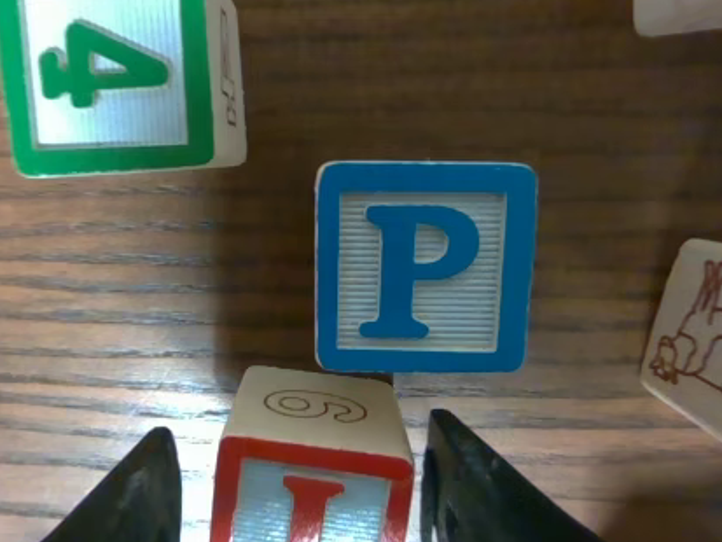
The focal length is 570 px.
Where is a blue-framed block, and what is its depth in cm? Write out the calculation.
Location: (423, 221)
Edges: (317, 266), (532, 269)
Apparent span = √((532 - 317)² + (269 - 266)²) = 215 px
Physical span ≈ 3.0 cm
Depth = focal length × physical span / apparent span = 570 × 3.0 / 215 = 8.0 cm
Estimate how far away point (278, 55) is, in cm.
10.6
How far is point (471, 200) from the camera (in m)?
0.077
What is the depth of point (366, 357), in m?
0.082
